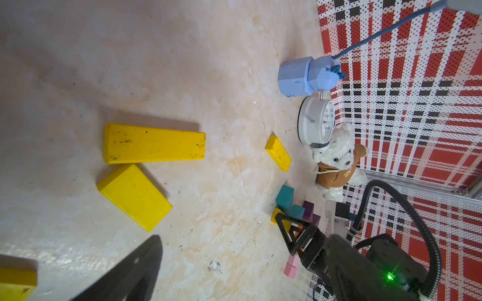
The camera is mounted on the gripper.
<question>Can you estimate how wide the yellow bar located at (133, 144) actually is?
A: 2.9 cm
B: 5.3 cm</question>
<answer>A</answer>
<question>Along the viewing direction, how far away is the teal block located at (285, 197)?
A: 23.9 cm
B: 37.7 cm</question>
<answer>B</answer>
